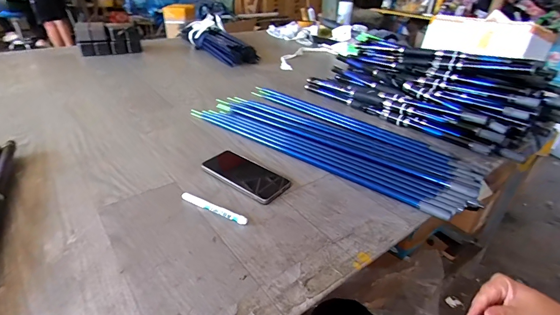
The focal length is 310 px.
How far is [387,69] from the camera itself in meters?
0.930

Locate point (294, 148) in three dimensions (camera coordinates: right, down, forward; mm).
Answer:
(30, -18, 653)

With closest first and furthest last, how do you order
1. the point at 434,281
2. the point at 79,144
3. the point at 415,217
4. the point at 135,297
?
the point at 135,297 → the point at 415,217 → the point at 79,144 → the point at 434,281

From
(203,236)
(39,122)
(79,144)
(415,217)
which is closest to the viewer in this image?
(203,236)

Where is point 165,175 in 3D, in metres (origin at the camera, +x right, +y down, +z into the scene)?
(-0.206, 0.032, 0.566)

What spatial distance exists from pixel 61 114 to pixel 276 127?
0.520 m

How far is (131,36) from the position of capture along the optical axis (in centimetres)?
127.2

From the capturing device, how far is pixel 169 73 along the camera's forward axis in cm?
109.7

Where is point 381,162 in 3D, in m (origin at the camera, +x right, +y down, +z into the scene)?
(0.197, 0.010, 0.611)

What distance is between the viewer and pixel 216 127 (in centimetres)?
73.0

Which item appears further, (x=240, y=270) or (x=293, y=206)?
(x=293, y=206)

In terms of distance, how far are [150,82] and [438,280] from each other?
114.3 centimetres

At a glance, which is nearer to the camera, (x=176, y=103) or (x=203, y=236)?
(x=203, y=236)

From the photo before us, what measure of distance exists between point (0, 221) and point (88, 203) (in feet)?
0.356

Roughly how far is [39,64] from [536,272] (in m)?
2.159

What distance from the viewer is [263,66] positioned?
1198 millimetres

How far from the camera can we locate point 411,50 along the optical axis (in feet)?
3.076

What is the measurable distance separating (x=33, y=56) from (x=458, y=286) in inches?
74.38

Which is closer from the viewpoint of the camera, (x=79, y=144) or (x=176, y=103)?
(x=79, y=144)

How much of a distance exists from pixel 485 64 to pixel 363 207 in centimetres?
54.9

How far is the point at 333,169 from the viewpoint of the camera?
59.6 cm

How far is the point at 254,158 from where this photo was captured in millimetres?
623

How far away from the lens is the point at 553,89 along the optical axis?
0.778m
